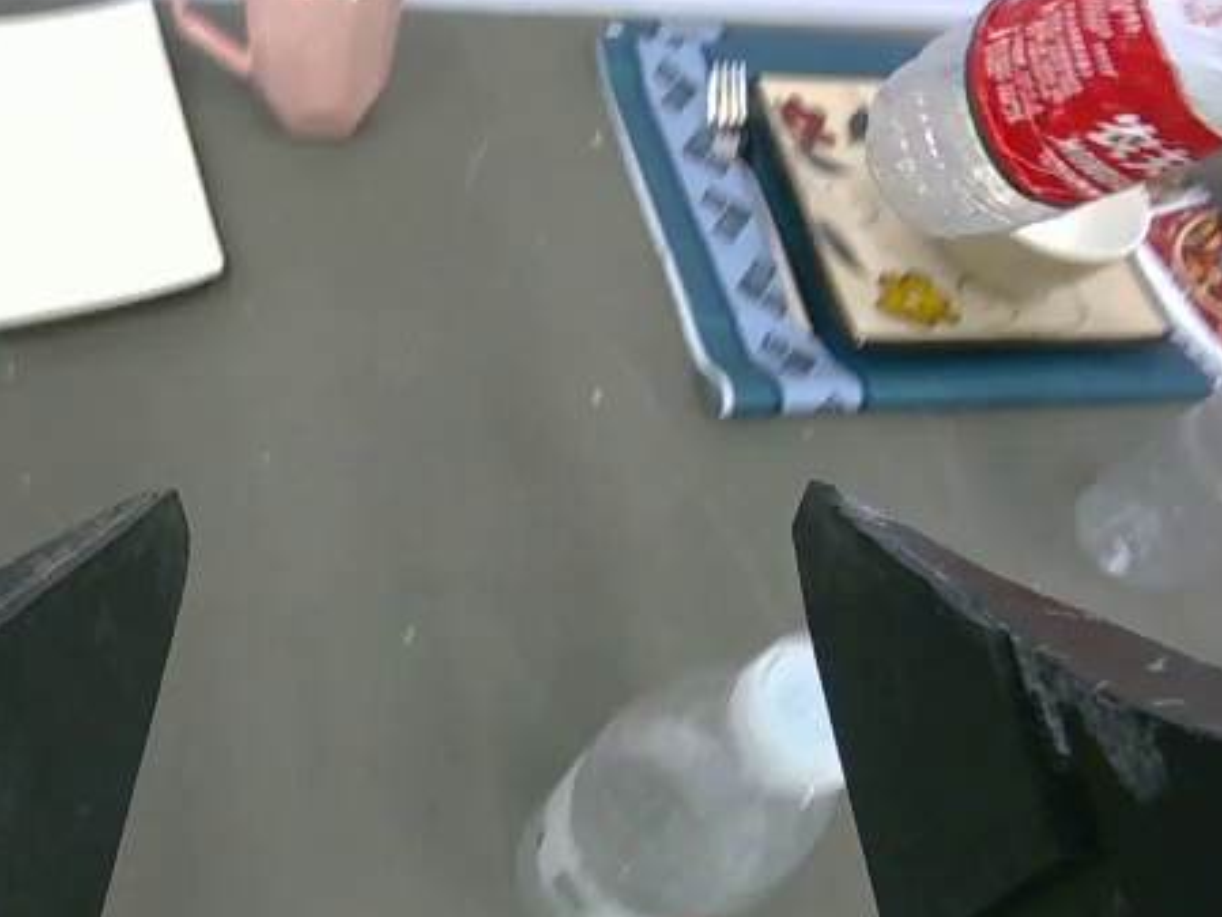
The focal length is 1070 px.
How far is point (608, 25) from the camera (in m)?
0.71
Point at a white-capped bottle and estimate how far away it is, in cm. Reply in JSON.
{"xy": [703, 790], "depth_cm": 26.6}
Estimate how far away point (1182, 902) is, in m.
0.07
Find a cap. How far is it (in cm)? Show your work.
Position in the image: (782, 727)
Opposite edges: (764, 653), (798, 790)
Span in the image = sqrt((798 - 764)**2 + (790 - 653)**2) = 141 px
Real span ~ 3.0 cm
Depth = focal length * real span / span in the image = 1070 * 3.0 / 141 = 22.8 cm
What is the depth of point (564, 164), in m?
0.63
